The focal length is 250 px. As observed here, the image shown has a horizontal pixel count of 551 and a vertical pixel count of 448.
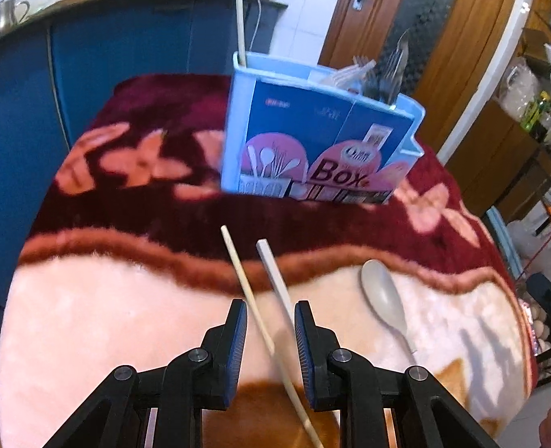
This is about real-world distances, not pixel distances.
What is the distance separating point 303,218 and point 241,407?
0.154 meters

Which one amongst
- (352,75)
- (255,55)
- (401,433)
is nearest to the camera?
(401,433)

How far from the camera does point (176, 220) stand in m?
0.184

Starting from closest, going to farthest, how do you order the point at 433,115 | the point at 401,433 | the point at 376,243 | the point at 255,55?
1. the point at 401,433
2. the point at 255,55
3. the point at 376,243
4. the point at 433,115

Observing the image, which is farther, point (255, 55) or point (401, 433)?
point (255, 55)

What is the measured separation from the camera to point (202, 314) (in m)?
0.144

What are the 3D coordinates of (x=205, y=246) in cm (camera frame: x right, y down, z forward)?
(-5.0, 1.6, 17.5)

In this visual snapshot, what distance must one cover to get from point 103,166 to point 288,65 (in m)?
0.209

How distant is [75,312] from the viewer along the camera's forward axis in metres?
0.121

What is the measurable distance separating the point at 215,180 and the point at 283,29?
1.375m

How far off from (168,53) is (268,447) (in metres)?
0.841

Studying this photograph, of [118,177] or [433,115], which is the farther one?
[433,115]

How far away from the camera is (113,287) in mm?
139

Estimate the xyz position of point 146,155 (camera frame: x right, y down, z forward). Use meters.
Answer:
(-0.136, -0.075, 0.234)

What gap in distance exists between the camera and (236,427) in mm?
105

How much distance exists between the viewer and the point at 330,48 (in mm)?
1096

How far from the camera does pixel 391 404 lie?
6.0cm

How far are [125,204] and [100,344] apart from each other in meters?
0.115

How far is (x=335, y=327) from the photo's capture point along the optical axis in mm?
157

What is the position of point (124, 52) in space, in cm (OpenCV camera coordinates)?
(-35.7, -42.1, 41.4)

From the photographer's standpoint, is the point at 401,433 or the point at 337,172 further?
the point at 337,172

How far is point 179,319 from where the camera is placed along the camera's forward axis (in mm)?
139

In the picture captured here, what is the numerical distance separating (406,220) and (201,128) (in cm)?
25.6
